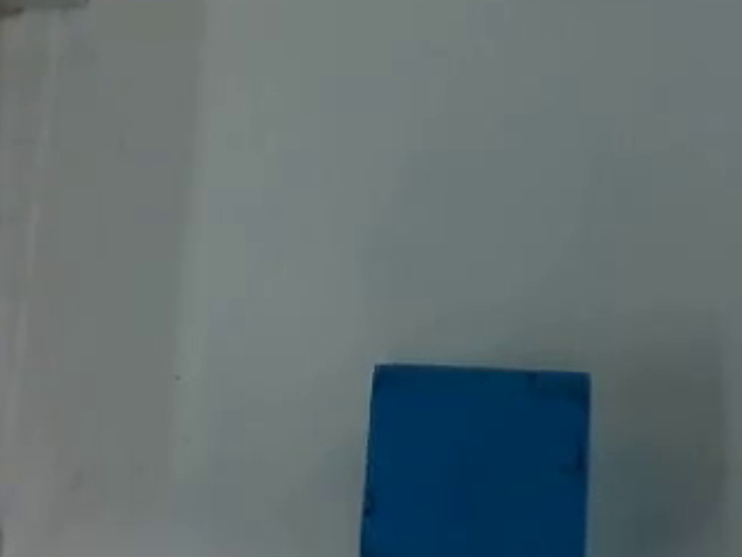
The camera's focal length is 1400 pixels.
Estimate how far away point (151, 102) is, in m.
0.400
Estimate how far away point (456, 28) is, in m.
0.400
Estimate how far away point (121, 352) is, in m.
0.381
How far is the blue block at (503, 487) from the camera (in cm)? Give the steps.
Physical size ≈ 5.0 cm
Endpoints: (363, 481), (587, 491)
Apparent size = sqrt((587 - 363)^2 + (491 - 481)^2) = 224 px
Depth = focal length * physical size / apparent size = 1400 * 5.0 / 224 = 31.2 cm
